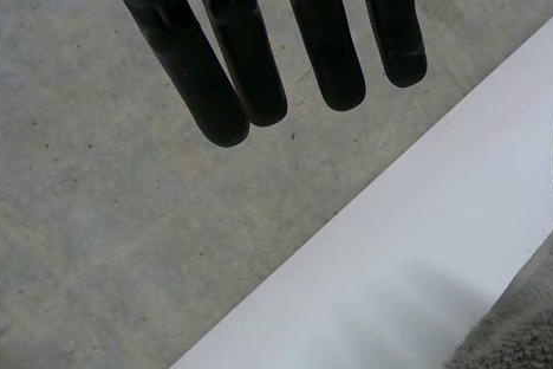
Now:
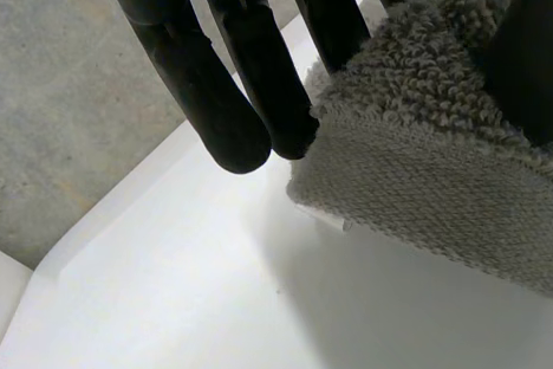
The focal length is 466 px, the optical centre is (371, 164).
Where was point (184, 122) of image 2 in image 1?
[268, 279]
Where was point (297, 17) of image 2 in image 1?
[392, 165]
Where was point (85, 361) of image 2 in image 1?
out of view
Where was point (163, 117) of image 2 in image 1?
[245, 273]
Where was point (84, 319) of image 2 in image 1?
out of view
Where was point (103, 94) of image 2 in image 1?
[187, 249]
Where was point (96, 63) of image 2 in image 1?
[184, 217]
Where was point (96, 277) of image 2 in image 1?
out of view
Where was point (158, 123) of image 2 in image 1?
[240, 280]
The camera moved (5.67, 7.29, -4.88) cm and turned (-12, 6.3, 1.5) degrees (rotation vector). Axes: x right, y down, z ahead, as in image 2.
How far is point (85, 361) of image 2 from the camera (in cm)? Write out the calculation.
In image 1: out of view, so can't triangulate
Depth by eye ≈ 23.8 cm
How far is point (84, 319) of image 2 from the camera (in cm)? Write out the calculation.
In image 1: out of view, so can't triangulate
Depth by eye ≈ 27.8 cm
